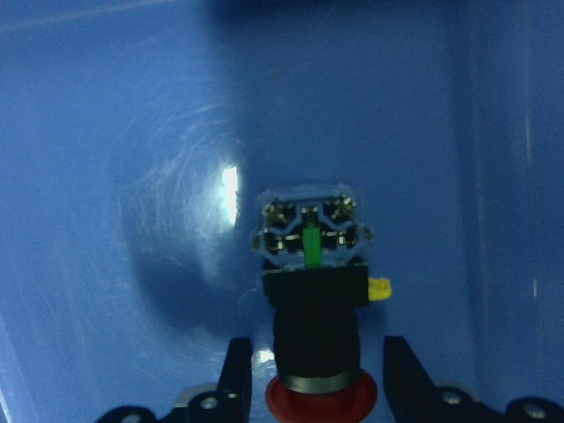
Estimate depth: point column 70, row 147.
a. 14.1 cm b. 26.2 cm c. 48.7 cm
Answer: a
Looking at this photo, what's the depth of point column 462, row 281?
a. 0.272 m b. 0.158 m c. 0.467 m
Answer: b
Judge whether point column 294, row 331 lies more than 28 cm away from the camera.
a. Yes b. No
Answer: b
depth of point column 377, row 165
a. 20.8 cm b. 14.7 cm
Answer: b
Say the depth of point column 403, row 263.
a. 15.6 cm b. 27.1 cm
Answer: a
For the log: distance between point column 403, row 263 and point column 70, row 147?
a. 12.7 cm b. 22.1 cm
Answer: a
